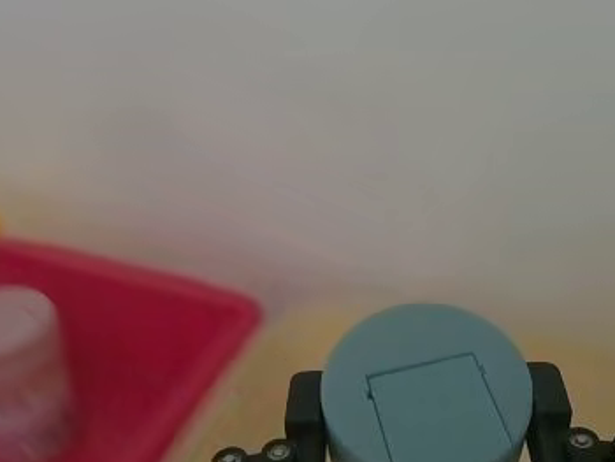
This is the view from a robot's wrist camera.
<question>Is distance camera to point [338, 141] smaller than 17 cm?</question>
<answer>no</answer>
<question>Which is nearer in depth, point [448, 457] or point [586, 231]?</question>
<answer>point [448, 457]</answer>
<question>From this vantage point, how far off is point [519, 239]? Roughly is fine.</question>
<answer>~34 cm</answer>
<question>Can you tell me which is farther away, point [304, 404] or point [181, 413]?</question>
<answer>point [181, 413]</answer>
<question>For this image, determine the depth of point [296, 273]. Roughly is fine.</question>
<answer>~42 cm</answer>
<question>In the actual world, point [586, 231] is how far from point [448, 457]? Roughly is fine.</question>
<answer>~22 cm</answer>
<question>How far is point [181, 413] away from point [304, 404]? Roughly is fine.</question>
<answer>~16 cm</answer>
